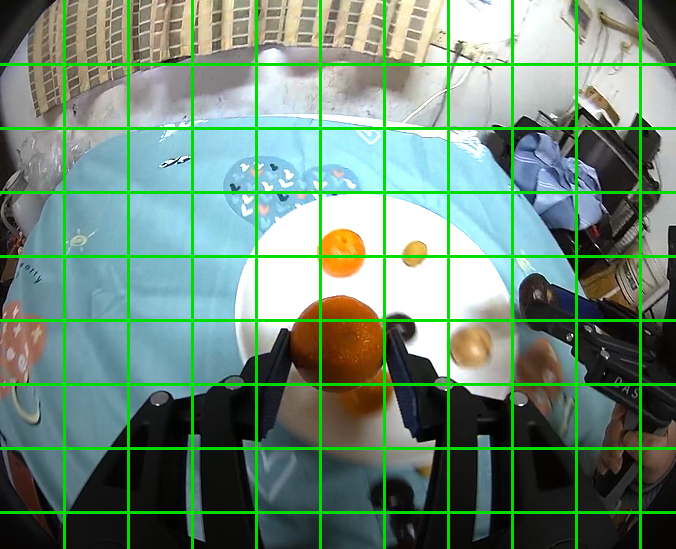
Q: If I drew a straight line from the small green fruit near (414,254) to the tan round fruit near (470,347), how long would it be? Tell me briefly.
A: 10.6 cm
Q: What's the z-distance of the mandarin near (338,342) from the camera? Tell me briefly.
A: Somewhere near 10.0 cm.
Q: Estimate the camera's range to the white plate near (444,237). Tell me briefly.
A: Approximately 27.4 cm.
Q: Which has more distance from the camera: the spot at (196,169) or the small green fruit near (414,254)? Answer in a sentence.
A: It would be the spot at (196,169).
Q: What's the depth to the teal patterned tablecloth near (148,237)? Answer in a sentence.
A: It's about 22.9 cm away.
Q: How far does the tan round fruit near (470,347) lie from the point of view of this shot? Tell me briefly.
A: Roughly 19.3 cm from the viewpoint.
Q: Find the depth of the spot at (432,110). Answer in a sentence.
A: Its depth is about 86.6 cm.
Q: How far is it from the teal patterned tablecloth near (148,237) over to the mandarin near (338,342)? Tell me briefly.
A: Roughly 25.3 cm.
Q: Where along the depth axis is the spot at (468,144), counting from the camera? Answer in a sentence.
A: It's 45.9 cm away.
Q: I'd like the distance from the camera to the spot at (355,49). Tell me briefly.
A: Roughly 54.3 cm from the viewpoint.
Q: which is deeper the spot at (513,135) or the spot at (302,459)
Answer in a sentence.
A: It would be the spot at (513,135).
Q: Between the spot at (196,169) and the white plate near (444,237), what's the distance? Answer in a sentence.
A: That's roughly 32.6 cm.
